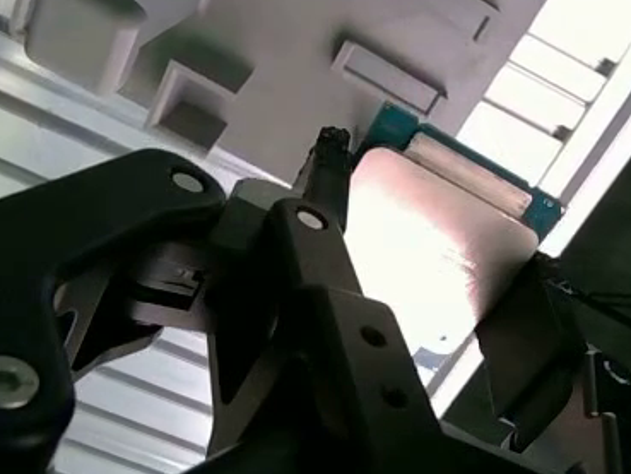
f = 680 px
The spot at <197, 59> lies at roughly 339 millimeters from the camera.
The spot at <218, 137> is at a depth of 353 millimeters.
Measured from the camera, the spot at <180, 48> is 354 millimeters away.
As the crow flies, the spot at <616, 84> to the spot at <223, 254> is 302 millimeters.
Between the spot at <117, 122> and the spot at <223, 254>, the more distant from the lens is the spot at <117, 122>.
